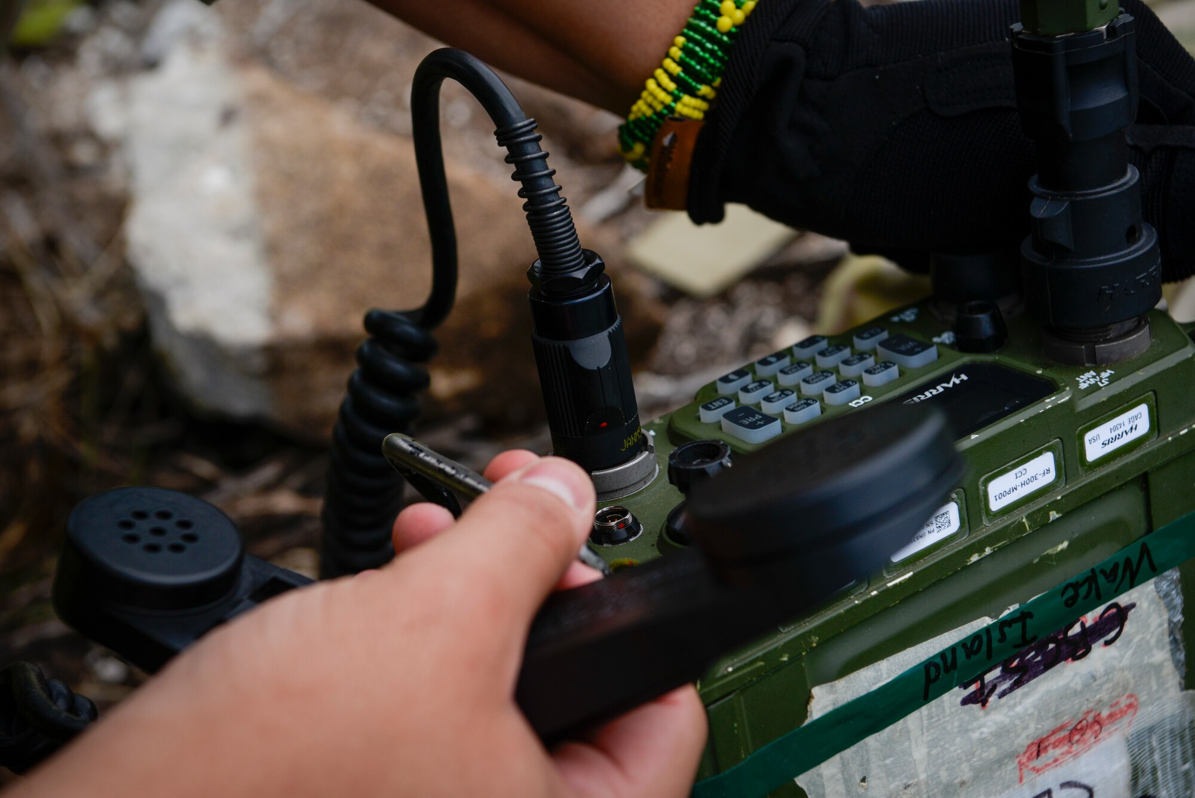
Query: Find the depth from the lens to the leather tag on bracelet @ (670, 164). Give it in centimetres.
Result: 46.3
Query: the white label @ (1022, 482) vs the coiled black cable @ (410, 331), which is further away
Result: coiled black cable
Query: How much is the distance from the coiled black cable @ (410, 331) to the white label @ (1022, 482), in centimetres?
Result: 17.5
